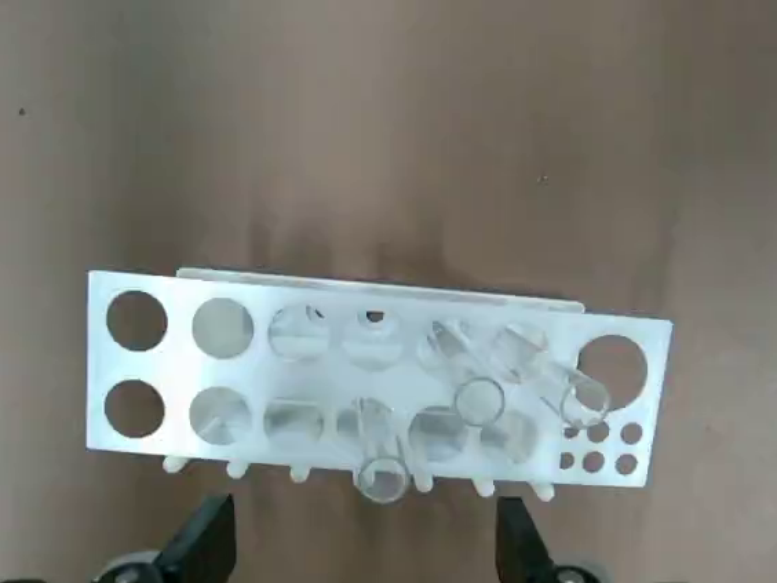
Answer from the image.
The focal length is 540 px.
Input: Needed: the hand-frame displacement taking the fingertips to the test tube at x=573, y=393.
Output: Estimate: 6.7 cm to the right, 2.9 cm up and 2.9 cm forward.
